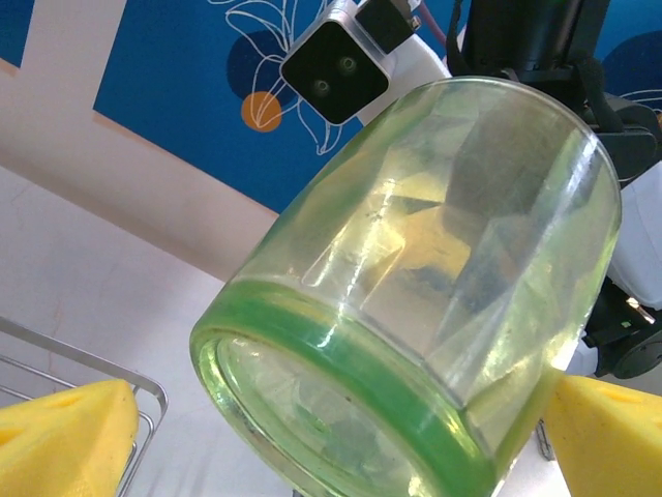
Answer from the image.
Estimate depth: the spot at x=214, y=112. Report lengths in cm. 62 cm
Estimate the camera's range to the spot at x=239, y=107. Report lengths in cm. 61 cm
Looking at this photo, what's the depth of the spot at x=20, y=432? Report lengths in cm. 7 cm
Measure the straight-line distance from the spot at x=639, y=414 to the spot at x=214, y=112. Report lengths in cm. 64 cm
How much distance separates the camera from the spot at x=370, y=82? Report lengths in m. 0.19 m
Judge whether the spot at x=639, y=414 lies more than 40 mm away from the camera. Yes
